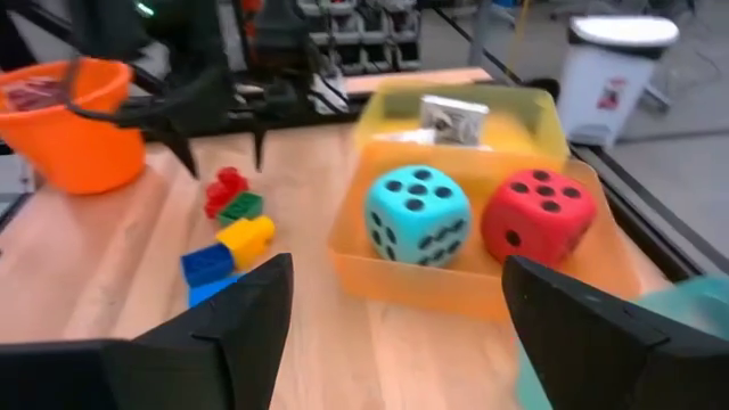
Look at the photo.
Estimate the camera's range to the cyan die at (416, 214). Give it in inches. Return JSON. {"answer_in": 12.6}
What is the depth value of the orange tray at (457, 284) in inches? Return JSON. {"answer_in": 11.8}
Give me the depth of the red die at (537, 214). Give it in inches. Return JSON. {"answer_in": 12.6}
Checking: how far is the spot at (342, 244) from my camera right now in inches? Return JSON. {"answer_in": 14.3}
